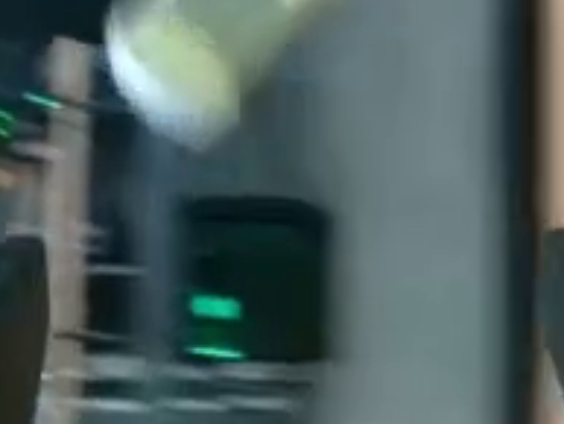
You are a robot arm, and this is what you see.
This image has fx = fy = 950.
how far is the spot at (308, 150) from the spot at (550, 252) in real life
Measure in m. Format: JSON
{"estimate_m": 3.22}
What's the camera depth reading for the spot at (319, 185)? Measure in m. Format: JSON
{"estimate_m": 3.23}
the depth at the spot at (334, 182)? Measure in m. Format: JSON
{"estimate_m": 3.12}
